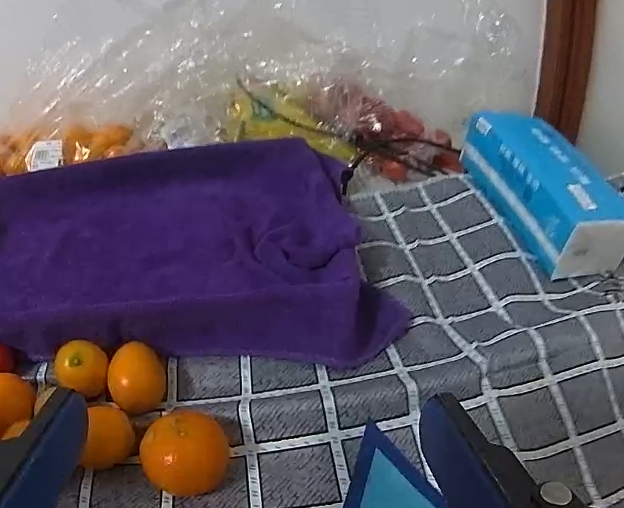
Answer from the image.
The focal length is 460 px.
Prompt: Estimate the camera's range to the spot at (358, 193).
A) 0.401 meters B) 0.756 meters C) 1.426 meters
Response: A)

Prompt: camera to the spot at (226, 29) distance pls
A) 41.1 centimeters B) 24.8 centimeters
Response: A)

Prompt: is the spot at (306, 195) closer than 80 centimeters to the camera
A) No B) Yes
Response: B)

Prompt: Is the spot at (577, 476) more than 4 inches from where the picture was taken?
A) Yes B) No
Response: A)

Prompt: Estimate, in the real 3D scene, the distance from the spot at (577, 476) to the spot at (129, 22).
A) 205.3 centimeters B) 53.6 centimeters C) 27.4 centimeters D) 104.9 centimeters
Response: B)

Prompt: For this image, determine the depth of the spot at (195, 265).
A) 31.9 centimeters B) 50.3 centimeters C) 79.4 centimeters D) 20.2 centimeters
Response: A)

